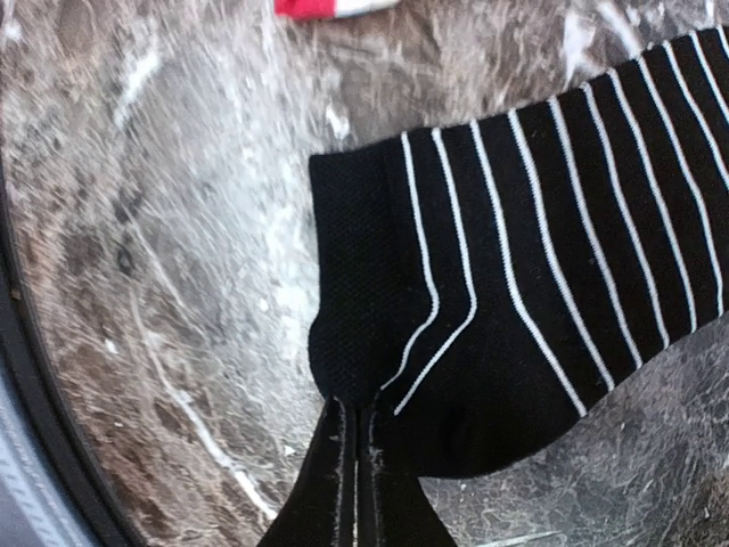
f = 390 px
[INFO] which farther pixel <574, 100> vs pixel <243, 275>: Pixel <243, 275>.
[INFO] which farther pixel <99, 145> vs pixel <516, 26>: Pixel <99, 145>.
[INFO] distance from camera to pixel <123, 78>: 9.7 cm.
